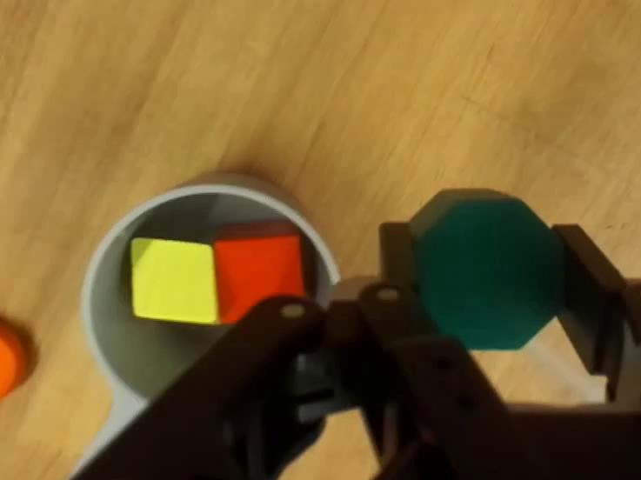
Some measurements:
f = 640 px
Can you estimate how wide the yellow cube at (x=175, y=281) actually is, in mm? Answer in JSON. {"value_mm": 30}
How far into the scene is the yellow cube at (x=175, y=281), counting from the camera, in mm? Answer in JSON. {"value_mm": 232}
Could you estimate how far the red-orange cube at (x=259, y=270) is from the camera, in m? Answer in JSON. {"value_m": 0.237}
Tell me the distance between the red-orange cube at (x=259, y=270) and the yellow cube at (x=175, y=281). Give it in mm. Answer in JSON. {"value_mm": 30}
